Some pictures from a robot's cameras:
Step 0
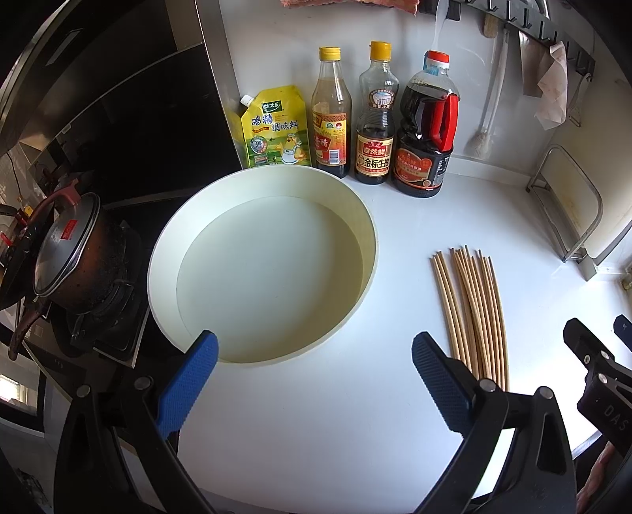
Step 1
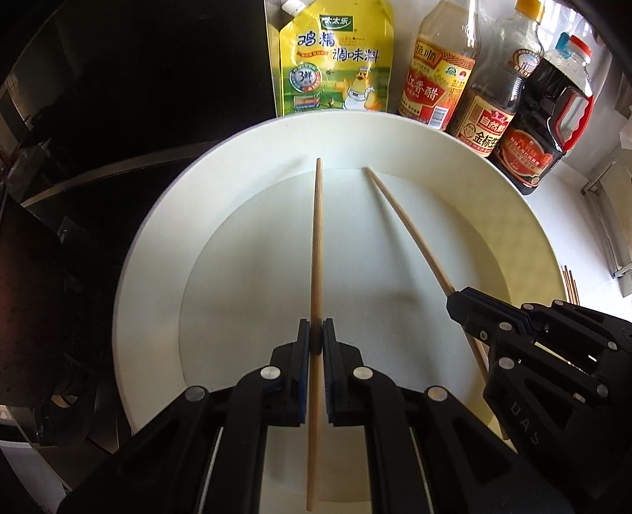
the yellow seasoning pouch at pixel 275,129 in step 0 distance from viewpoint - 40 cm
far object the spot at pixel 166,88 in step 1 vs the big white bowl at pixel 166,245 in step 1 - the spot at pixel 166,88 in step 1
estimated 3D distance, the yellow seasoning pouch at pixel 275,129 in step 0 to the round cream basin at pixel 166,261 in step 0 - 30 cm
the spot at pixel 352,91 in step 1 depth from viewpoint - 22 cm
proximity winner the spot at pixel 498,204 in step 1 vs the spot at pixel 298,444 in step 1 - the spot at pixel 298,444 in step 1
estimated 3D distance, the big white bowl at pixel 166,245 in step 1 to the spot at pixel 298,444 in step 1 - 15 cm
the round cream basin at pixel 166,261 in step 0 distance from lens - 30 cm
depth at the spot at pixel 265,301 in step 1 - 16 cm
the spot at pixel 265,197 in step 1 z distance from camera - 19 cm
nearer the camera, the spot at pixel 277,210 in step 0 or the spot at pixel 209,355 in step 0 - the spot at pixel 209,355 in step 0
